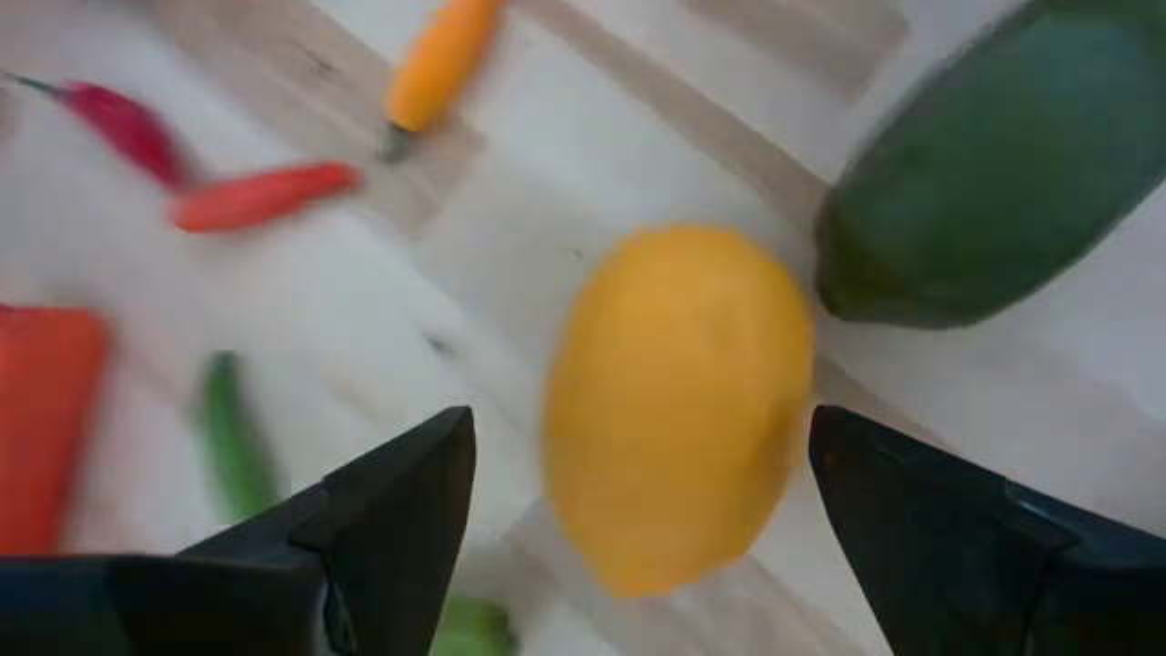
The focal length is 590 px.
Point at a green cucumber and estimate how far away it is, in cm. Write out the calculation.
Location: (1002, 174)
Endpoints: (928, 74), (1081, 255)
Span in the image = sqrt((1081 - 928)**2 + (255 - 74)**2) = 237 px
True span ~ 4.3 cm
Depth = focal length * true span / span in the image = 590 * 4.3 / 237 = 10.7 cm
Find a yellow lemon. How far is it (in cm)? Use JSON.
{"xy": [678, 405], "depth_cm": 11.5}
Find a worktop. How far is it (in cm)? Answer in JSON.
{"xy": [545, 217], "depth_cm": 16.5}
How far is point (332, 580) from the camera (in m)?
0.060
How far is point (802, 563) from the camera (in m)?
0.153
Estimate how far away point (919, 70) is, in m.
0.144
